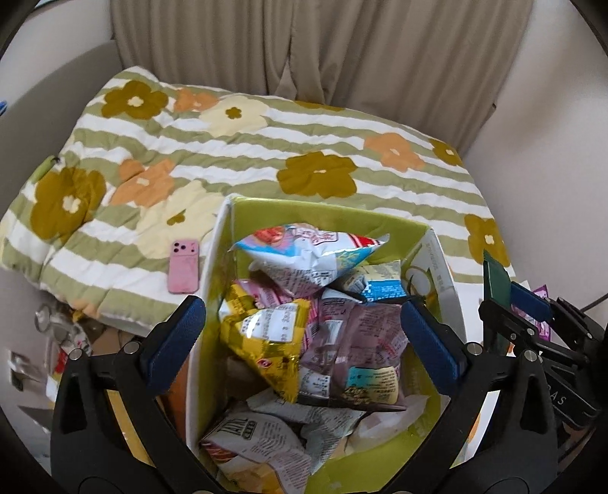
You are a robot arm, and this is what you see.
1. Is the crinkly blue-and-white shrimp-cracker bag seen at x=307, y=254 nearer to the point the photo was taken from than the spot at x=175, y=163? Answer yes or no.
yes
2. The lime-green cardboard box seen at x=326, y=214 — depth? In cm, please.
25.7 cm from the camera.
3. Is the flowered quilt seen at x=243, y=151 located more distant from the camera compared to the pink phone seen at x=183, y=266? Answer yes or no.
yes
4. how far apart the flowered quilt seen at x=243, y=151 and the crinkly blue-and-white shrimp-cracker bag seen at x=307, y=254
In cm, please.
Straight line: 65.7 cm.
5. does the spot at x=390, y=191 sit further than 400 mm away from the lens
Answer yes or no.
yes
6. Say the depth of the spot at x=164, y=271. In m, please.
Depth: 0.462 m.
